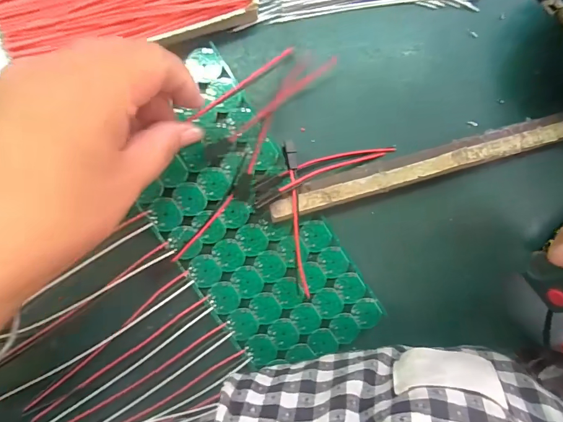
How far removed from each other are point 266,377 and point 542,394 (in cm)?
15.1

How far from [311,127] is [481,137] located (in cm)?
11.6

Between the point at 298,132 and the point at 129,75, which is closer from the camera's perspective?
the point at 129,75

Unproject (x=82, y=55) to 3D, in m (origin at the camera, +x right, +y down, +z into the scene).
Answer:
(-0.073, -0.057, 0.144)

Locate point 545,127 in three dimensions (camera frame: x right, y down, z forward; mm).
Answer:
(182, -58, 249)

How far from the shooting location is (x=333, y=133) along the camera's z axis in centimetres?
26.3

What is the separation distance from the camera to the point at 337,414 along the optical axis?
0.19 meters

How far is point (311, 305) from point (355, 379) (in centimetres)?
6.3

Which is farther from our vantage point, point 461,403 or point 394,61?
point 394,61

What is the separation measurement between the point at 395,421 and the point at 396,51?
22.9 cm

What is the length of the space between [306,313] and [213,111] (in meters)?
0.15

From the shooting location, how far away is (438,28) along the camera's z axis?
26.0cm

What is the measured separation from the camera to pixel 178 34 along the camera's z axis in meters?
0.23

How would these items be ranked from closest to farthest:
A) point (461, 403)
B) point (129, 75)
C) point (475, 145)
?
point (129, 75) → point (461, 403) → point (475, 145)

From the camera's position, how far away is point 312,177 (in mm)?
238

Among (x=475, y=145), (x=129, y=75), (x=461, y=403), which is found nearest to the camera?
(x=129, y=75)

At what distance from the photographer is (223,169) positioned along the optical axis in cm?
24.9

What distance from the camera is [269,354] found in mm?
257

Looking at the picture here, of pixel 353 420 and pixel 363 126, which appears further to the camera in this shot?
pixel 363 126

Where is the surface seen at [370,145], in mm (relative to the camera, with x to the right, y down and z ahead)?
(64, -47, 266)

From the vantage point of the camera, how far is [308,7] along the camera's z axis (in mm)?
249

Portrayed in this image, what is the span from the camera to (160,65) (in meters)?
0.16

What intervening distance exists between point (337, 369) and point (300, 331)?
45mm
